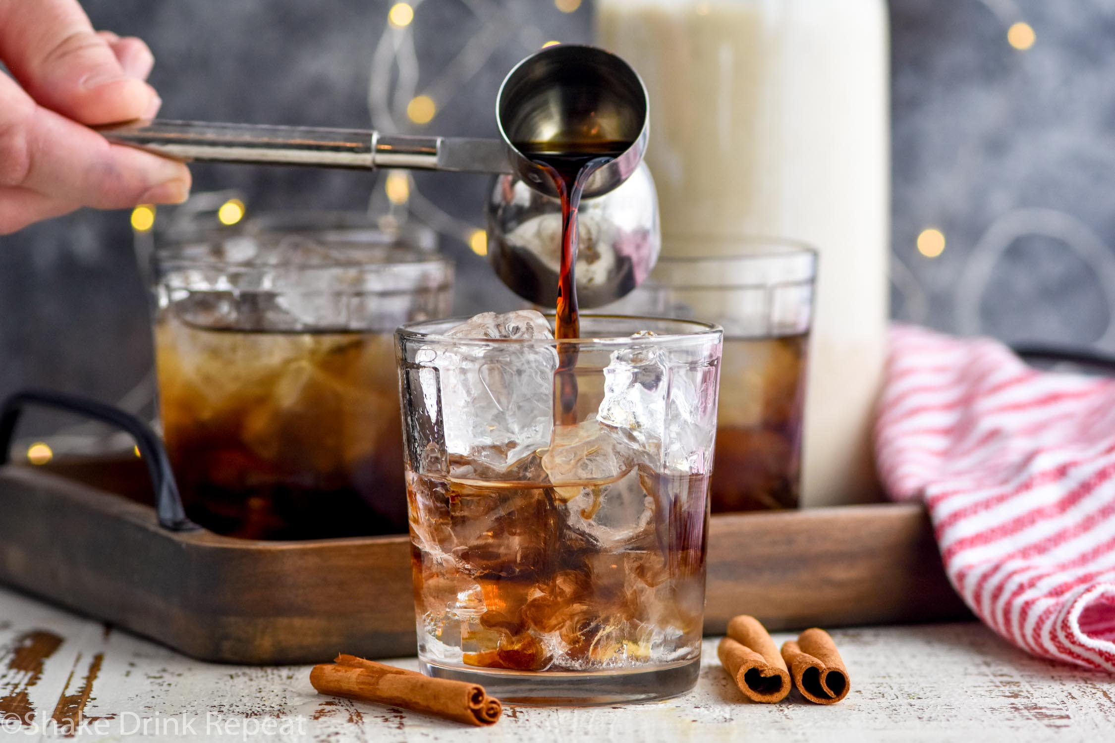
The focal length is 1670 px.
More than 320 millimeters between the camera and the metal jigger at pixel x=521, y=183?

Yes

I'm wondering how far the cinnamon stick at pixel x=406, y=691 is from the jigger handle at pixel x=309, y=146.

The distance is about 156 millimeters.

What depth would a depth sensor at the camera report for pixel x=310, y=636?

466 millimeters, roughly.

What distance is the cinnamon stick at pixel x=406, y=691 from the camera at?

Close to 425 millimeters.

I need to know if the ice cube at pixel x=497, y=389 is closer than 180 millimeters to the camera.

No

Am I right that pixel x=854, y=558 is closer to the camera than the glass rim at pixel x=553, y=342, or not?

No

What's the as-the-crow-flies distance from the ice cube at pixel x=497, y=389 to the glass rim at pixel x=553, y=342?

Estimated: 18 millimeters.

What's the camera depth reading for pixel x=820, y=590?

Depth: 499 millimeters.

